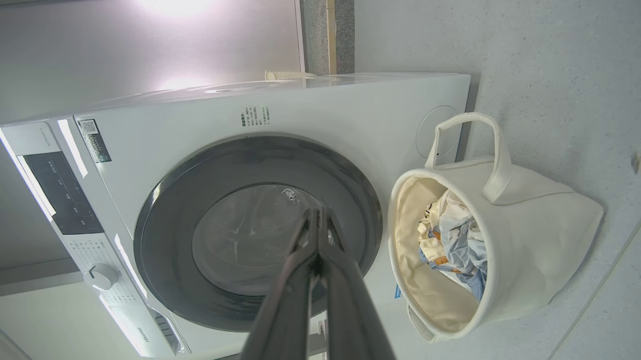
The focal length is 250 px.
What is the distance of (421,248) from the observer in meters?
0.509

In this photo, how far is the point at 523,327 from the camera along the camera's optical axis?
1.603 ft

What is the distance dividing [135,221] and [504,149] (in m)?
0.578

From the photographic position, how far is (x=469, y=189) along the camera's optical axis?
0.330m

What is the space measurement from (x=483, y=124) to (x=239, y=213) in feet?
1.775

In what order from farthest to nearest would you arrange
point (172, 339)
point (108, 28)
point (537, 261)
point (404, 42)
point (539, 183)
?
point (108, 28), point (404, 42), point (172, 339), point (539, 183), point (537, 261)

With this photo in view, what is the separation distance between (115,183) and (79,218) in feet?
0.324

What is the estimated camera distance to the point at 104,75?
1.123 meters

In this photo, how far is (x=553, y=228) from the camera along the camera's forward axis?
314mm

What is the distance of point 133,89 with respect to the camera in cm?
115.4

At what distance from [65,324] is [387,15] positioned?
7.051ft

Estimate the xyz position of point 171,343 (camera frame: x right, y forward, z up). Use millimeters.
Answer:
(-349, 577, -391)

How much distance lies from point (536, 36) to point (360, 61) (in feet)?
2.193

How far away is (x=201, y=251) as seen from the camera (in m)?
0.504

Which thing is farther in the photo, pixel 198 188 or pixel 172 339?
pixel 172 339

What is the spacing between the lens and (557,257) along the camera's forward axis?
12.55 inches

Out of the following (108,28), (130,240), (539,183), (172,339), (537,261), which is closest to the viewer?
(537,261)

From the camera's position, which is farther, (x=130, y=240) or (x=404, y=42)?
(x=404, y=42)

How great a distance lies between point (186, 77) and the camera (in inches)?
48.01

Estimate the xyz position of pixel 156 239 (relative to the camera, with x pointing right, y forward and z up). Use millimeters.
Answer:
(-283, 431, -106)

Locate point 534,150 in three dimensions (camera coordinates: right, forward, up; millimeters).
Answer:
(384, 425, 51)

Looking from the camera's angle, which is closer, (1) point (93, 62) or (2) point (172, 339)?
(2) point (172, 339)

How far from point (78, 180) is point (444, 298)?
68.9 cm
